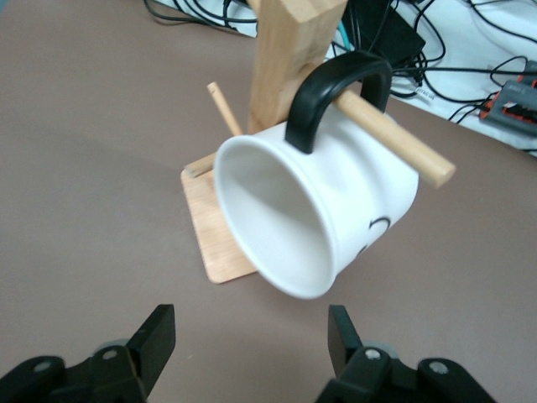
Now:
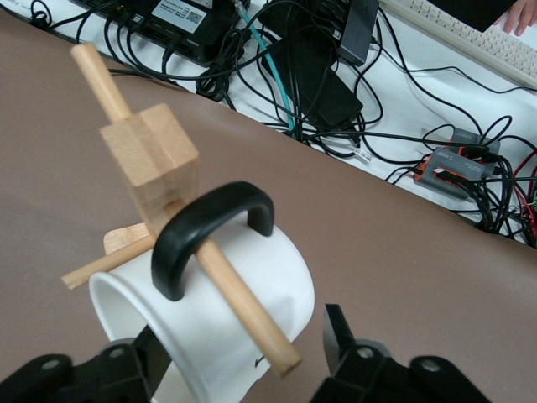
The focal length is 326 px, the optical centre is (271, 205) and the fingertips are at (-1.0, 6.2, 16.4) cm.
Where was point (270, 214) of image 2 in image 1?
[387, 85]
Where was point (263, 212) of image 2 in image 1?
[381, 82]
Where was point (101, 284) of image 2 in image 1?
[235, 148]
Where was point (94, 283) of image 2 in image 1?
[222, 156]
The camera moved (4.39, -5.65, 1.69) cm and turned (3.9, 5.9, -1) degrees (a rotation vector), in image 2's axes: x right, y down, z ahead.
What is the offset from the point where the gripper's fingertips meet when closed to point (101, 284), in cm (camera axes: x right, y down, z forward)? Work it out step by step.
In image 1: (235, 148)
Lens distortion: small
Corrected for the turn = (235, 148) rotated by (-3.9, -5.9, 1) degrees = (202, 169)
Shift in y = 169 - 284 = -115 px
Pixels from centre = 169 - 205 = -36 px
Depth = (focal length × move down - pixels from centre × move ahead) / shift = (326 × (-5.65) - (-36) × 1.69) / (-115) = (-1841.9 - (-60.84)) / (-115) = -1781.06 / (-115) = 15.5 cm
Right of the camera = (x - centre x) × depth / focal length = (101 - 271) × 15.5 / 326 = -8.1 cm
Down from the camera = (y - centre y) × depth / focal length = (284 - 205) × 15.5 / 326 = 3.8 cm
From the fingertips = (right, down, depth) - fingertips = (-8.1, 3.8, 15.5) - (-1.0, 6.2, 16.4) = (-7.1, -2.4, -0.9) cm
Would closing now pinch that exact spot? no
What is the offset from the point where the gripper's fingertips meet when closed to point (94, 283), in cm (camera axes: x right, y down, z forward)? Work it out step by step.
In image 1: (222, 156)
Lens distortion: small
Corrected for the turn = (222, 156) rotated by (-3.9, -5.9, 1) degrees = (188, 177)
Shift in y = 177 - 283 = -106 px
Pixels from centre = 177 - 205 = -28 px
Depth = (focal length × move down - pixels from centre × move ahead) / shift = (326 × (-5.65) - (-28) × 1.69) / (-106) = (-1841.9 - (-47.32)) / (-106) = -1794.58 / (-106) = 16.9 cm
Right of the camera = (x - centre x) × depth / focal length = (94 - 271) × 16.9 / 326 = -9.2 cm
Down from the camera = (y - centre y) × depth / focal length = (283 - 205) × 16.9 / 326 = 4.0 cm
From the fingertips = (right, down, depth) - fingertips = (-9.2, 4.0, 16.9) - (-1.0, 6.2, 16.4) = (-8.2, -2.2, 0.5) cm
Would closing now pinch that exact spot? no
